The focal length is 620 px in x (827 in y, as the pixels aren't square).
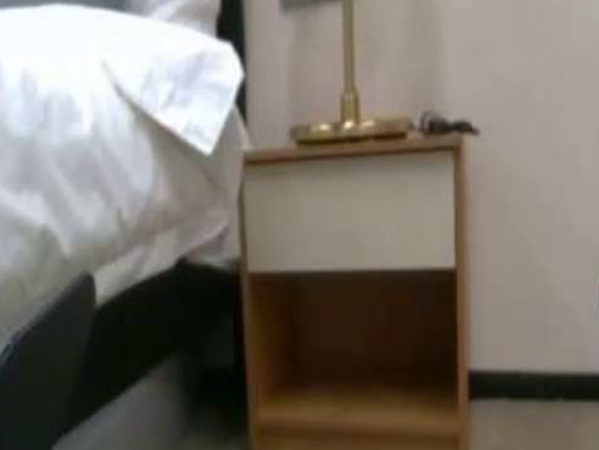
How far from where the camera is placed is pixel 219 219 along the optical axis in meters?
0.989

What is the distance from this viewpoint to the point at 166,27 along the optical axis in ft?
2.912

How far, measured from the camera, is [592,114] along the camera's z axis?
1230mm

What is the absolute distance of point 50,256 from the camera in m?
0.635

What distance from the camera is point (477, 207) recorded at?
4.283 ft

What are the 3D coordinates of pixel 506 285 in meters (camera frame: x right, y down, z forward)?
(0.437, 0.096, 1.300)

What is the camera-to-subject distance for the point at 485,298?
1.313m

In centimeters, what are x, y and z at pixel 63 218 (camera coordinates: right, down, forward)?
(-25.2, -0.5, 65.8)

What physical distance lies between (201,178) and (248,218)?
16.8 centimetres

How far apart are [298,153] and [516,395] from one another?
0.643 meters

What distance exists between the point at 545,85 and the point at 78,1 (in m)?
0.895

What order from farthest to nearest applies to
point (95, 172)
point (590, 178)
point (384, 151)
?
point (590, 178) → point (384, 151) → point (95, 172)

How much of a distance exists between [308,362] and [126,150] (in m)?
0.670

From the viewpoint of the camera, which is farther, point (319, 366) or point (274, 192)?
point (319, 366)

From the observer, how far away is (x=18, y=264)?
1.930 ft

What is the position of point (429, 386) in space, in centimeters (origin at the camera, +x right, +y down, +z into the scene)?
(25.5, 23.6, 119.3)

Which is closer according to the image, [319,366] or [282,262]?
[282,262]

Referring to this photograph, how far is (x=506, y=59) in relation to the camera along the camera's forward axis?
4.162ft

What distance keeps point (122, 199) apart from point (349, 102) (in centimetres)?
52.8

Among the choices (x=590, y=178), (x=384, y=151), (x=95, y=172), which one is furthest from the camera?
(x=590, y=178)

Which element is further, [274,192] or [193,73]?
[274,192]

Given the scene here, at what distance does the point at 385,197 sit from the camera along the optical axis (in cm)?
102.3

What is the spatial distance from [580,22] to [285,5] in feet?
1.991
